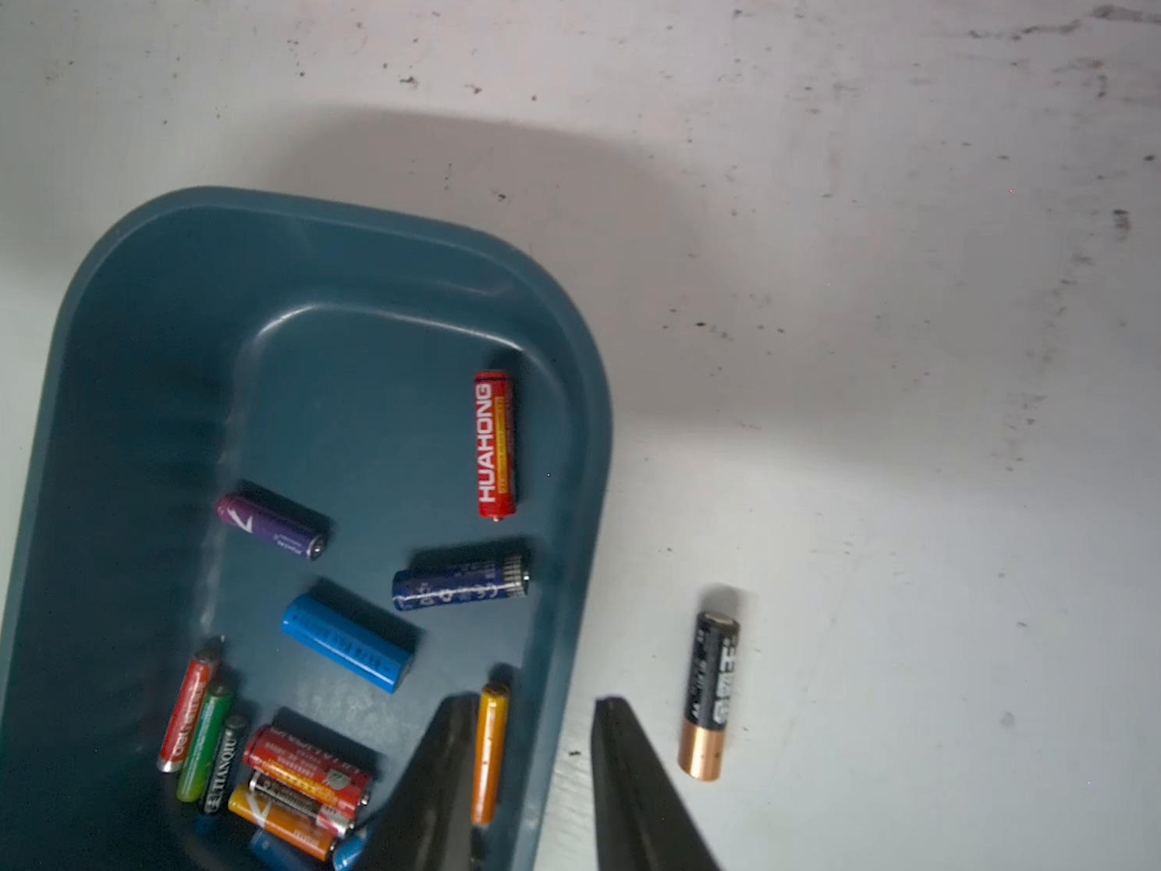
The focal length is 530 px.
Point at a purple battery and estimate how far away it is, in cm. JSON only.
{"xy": [239, 513], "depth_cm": 20.3}
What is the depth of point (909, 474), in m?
0.17
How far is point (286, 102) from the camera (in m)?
0.21
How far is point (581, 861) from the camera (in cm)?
18.9
